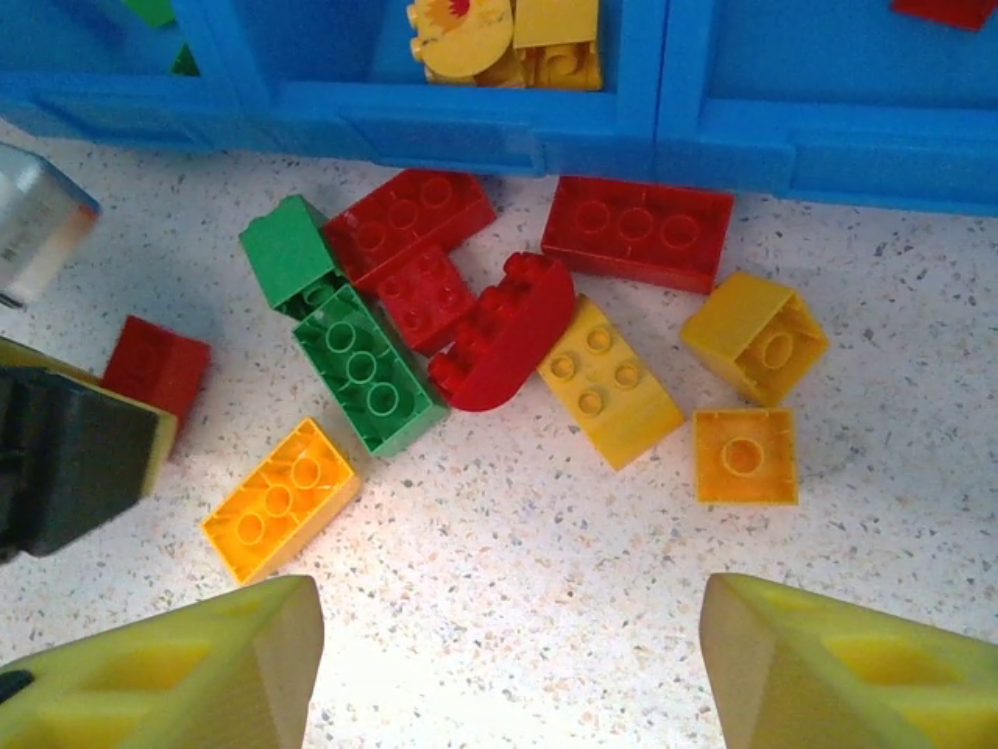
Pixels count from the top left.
Q1. If the picture were reflected across its vertical centre line, is the orange brick seen at 281,498 then to the right or left of the red arch?
A1. right

Q2. Scanning this photo from bottom to top, which do you reach first, the orange brick seen at 281,498 or the red arch?
A2. the orange brick

Q3. Reading across the image the way English is read, which one comes later, the red arch or the orange brick seen at 281,498?
A3. the red arch

